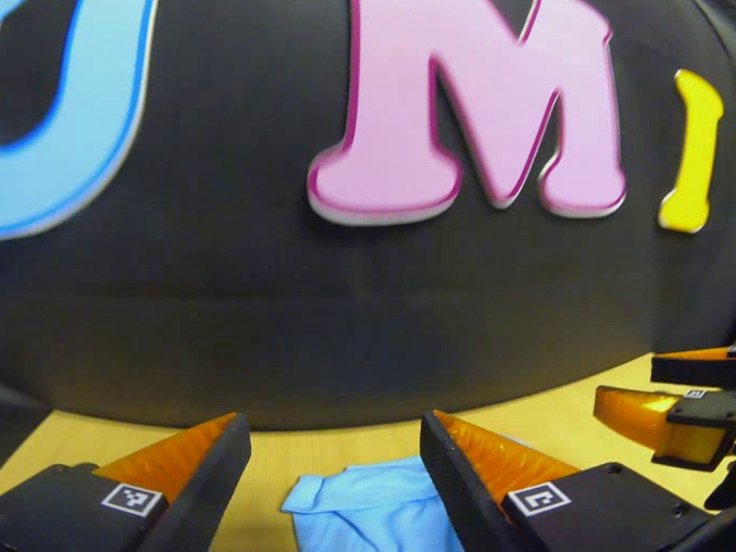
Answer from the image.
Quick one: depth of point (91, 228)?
Somewhere near 19.2 centimetres.

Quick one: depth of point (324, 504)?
Somewhere near 27.7 centimetres.

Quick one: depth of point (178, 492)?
Somewhere near 6.7 centimetres.

